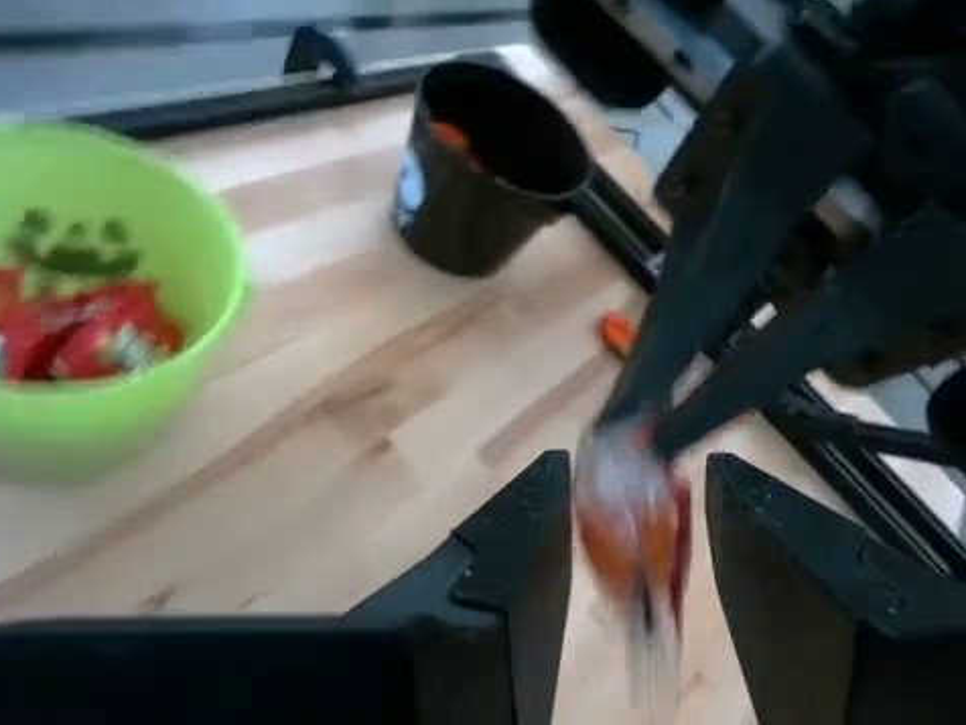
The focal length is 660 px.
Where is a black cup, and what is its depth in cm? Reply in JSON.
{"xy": [484, 193], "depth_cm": 45.8}
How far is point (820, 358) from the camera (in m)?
0.127
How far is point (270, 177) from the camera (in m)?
0.500
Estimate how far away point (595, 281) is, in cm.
63.1
